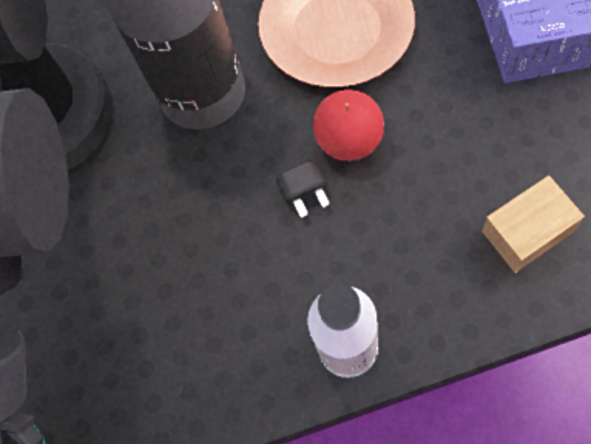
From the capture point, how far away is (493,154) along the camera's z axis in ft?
2.37

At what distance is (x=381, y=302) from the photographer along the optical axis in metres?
0.69

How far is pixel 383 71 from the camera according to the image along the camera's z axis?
747 millimetres

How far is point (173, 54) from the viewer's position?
640 mm

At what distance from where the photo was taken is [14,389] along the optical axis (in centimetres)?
54.9

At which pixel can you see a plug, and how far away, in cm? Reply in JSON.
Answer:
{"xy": [303, 185], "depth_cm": 70.7}

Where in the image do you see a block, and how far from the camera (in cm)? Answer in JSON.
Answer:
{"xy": [531, 224], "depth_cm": 65.6}

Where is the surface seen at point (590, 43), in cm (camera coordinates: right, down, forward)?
(28.1, -16.9, 70.2)

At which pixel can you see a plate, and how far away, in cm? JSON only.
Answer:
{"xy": [337, 22], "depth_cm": 78.9}

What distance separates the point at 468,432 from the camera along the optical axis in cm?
137.1

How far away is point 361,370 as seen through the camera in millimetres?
654

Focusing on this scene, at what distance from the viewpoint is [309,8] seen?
79.9 centimetres
